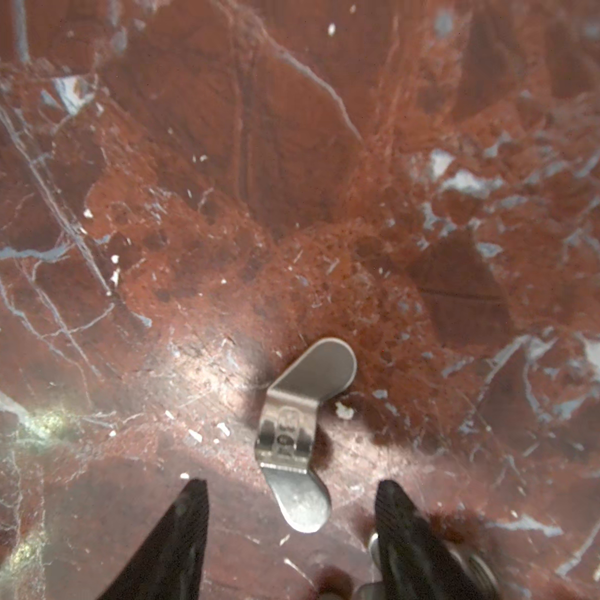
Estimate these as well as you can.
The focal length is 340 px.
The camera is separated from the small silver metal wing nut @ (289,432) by 0.095 metres.
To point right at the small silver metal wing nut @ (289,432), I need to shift 0.001 metres left and 0.015 metres up.
